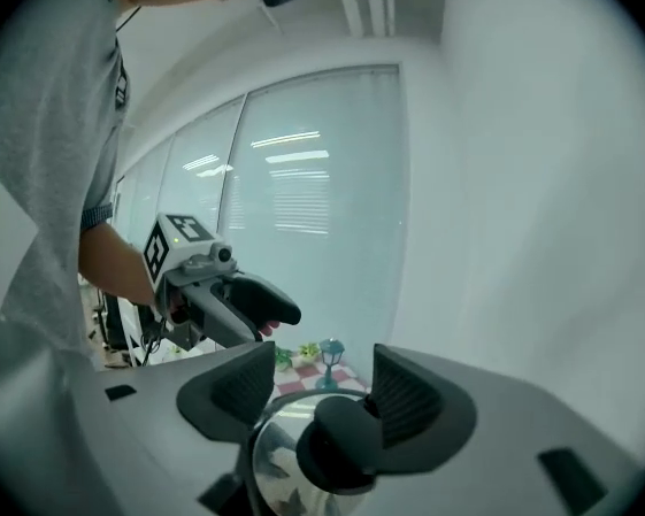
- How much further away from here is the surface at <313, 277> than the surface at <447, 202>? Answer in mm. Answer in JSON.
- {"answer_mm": 220}
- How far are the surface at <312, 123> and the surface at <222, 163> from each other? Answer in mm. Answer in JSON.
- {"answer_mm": 667}
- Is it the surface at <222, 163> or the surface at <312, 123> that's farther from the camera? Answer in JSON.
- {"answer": "surface at <222, 163>"}
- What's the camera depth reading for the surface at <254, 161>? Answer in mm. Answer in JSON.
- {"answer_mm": 947}
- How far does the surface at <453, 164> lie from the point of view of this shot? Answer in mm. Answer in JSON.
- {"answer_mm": 594}
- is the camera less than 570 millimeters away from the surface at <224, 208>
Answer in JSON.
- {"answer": false}
